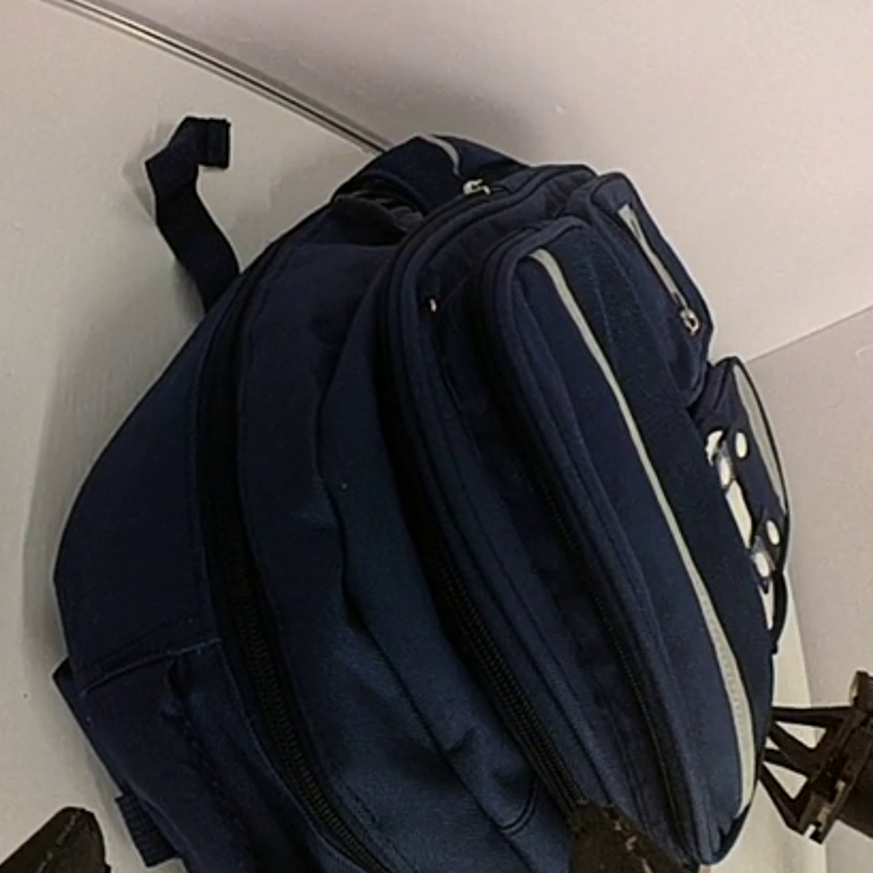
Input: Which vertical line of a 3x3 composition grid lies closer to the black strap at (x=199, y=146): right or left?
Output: left
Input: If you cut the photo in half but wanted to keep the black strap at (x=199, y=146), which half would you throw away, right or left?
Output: right
